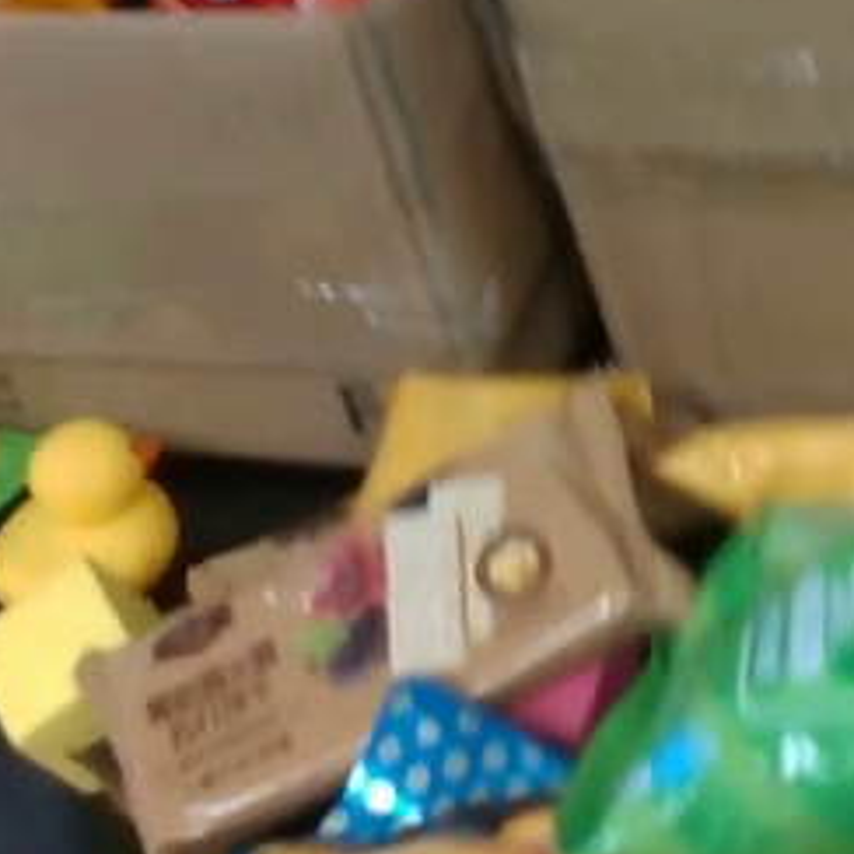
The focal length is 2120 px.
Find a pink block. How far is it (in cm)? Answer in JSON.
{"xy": [561, 708], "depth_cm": 45.9}
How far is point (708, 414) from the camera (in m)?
0.568
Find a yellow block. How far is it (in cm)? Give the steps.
Pixel: (26, 649)
Opposite edges: (21, 749), (85, 561)
Size in the image = √((85 - 21)² + (749 - 561)²) = 199 px
True size ≈ 4.8 cm
Distance = focal length · true size / size in the image = 2120 · 4.8 / 199 = 51.1 cm
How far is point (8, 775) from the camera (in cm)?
51.7
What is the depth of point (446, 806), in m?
0.442
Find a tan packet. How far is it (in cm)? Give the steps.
Pixel: (491, 579)
Opposite edges: (123, 769), (630, 492)
Size in the image = √((630 - 123)² + (769 - 492)²) = 578 px
True size ≈ 12.6 cm
Distance = focal length · true size / size in the image = 2120 · 12.6 / 578 = 46.2 cm
